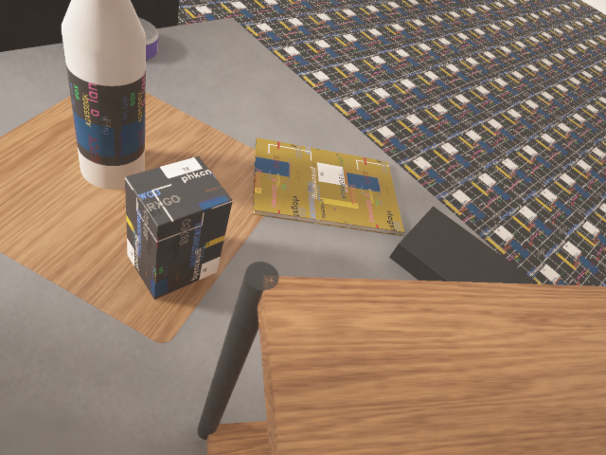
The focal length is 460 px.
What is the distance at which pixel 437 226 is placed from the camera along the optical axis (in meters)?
0.63

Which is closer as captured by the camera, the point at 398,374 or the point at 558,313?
the point at 398,374

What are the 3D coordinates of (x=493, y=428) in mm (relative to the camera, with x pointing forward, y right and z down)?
(209, 87, 92)

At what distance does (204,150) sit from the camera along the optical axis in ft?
2.13

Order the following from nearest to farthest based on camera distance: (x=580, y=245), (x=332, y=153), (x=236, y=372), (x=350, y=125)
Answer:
(x=236, y=372)
(x=332, y=153)
(x=350, y=125)
(x=580, y=245)

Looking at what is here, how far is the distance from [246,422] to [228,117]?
0.46 meters

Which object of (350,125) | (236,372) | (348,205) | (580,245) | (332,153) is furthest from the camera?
(580,245)

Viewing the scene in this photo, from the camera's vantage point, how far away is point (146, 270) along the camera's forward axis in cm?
47.1

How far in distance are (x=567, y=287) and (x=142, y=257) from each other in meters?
0.37

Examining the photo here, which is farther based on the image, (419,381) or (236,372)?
(236,372)

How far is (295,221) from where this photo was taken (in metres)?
0.61

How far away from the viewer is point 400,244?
1.938ft

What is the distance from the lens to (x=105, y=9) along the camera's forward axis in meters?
0.41

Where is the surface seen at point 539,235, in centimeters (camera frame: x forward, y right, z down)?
(174.7, 90.2, 3.1)

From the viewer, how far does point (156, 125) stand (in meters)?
0.66

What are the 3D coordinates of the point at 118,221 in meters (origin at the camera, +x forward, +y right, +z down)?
(0.537, -0.216, -0.007)

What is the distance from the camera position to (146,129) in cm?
64.5

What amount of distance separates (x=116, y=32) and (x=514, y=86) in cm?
255.2

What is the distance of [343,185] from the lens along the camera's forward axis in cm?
66.7

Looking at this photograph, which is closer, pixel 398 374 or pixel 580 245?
pixel 398 374

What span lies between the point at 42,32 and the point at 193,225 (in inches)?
28.28

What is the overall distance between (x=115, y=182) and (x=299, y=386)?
441 millimetres

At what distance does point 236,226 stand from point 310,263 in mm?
105
